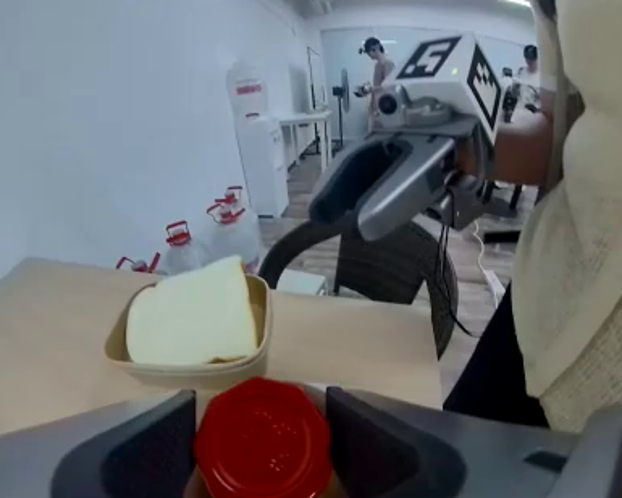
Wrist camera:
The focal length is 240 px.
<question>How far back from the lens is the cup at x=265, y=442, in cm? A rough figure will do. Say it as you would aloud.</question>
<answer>Seven centimetres</answer>
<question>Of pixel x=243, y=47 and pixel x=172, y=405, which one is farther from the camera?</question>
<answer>Pixel x=243, y=47</answer>
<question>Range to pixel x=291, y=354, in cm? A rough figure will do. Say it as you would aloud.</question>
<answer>Twenty-four centimetres</answer>
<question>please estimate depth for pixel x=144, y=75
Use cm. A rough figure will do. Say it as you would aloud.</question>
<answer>Ninety centimetres</answer>
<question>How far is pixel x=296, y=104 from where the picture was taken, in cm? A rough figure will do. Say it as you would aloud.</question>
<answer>Three hundred fifty centimetres</answer>
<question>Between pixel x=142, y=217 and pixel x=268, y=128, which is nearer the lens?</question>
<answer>Pixel x=142, y=217</answer>
